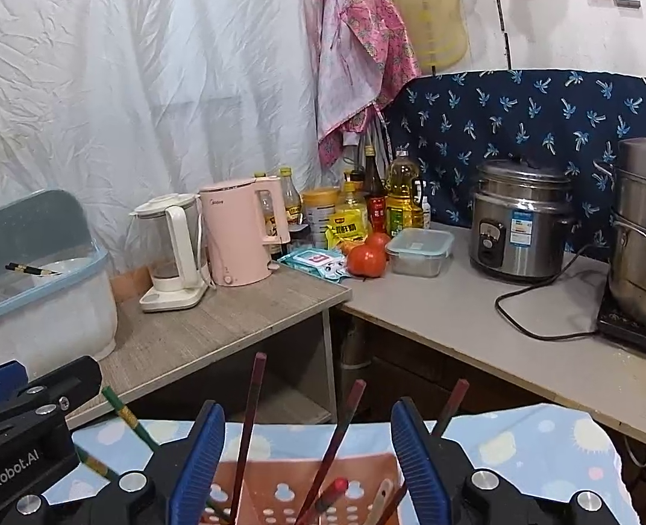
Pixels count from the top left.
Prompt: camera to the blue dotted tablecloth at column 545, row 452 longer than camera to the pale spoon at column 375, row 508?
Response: yes

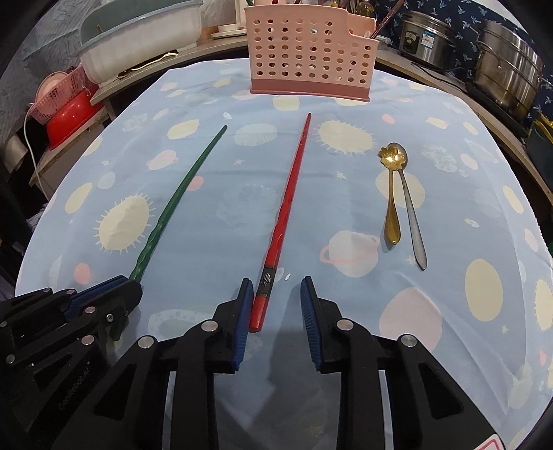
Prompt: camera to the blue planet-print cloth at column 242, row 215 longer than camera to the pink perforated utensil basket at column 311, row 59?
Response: no

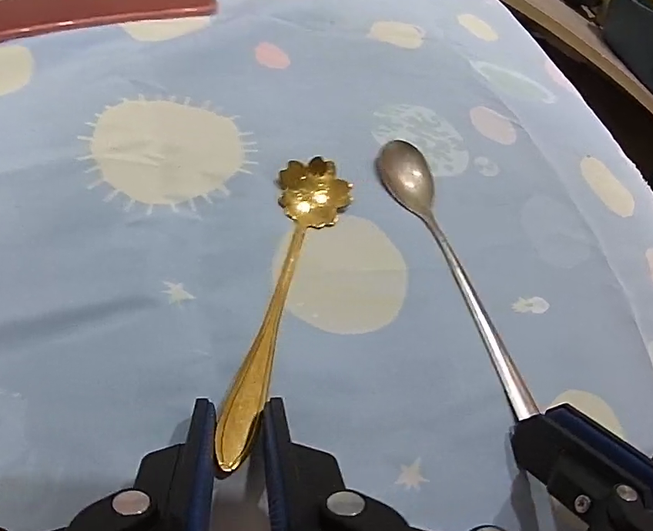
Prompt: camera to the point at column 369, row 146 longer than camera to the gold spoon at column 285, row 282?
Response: yes

